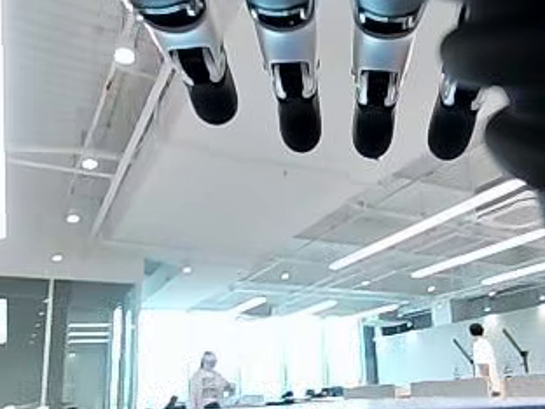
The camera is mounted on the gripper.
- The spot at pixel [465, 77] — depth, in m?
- The camera is 0.064 m from the spot at pixel [465, 77].
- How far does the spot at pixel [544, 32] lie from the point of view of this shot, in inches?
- 2.0 in, roughly.
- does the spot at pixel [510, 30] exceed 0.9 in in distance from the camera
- Yes
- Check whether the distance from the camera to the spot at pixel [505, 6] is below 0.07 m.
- Yes
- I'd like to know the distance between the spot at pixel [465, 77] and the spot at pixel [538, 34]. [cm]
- About 1.2 cm apart.
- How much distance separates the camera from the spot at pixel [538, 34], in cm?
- 5.2 cm from the camera.
